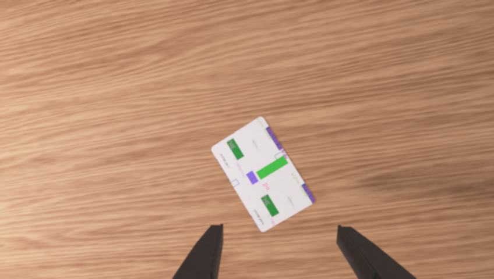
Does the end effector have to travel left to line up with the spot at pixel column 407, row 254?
No
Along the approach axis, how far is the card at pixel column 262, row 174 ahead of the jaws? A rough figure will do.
The card at pixel column 262, row 174 is 7 cm ahead.
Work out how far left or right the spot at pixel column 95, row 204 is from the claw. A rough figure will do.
From here, 16 cm to the left.
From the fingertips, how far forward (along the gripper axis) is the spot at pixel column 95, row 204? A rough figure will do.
The spot at pixel column 95, row 204: 8 cm.
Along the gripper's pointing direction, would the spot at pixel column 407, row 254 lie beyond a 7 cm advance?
No
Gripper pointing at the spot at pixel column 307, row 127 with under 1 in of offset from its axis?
No
